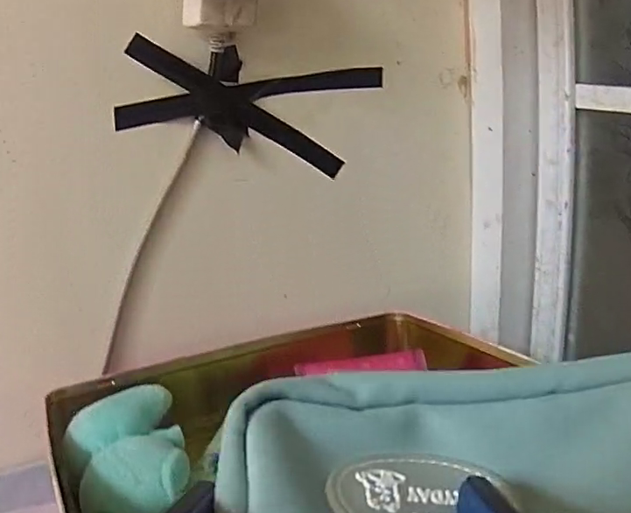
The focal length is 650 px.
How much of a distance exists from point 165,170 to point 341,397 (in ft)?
1.200

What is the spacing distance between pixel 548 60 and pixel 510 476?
0.517 metres

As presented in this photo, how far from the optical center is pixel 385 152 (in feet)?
1.937

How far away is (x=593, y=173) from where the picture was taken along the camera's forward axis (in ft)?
1.880

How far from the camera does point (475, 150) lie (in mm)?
628

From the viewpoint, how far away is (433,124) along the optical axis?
0.610 m

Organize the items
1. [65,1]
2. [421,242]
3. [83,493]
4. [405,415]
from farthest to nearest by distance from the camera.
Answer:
[421,242]
[65,1]
[83,493]
[405,415]

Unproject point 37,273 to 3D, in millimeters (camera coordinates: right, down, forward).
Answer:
(-209, 8, 463)

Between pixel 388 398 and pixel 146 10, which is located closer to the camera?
pixel 388 398

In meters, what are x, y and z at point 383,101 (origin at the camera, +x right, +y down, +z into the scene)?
(0.060, -0.140, 0.579)

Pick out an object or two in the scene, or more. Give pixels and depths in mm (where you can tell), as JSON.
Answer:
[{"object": "open pink biscuit tin", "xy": [143, 382]}, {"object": "mint plush toy", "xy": [130, 454], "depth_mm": 351}, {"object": "mint-green fabric zip pouch", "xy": [572, 445], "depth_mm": 160}]

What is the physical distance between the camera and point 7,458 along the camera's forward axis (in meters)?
0.469

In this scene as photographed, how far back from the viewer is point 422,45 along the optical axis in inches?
23.15

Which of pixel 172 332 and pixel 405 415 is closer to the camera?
pixel 405 415

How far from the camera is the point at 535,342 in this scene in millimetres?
652

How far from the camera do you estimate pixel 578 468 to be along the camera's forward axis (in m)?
0.155

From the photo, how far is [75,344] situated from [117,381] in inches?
2.36

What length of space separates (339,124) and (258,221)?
0.111 m
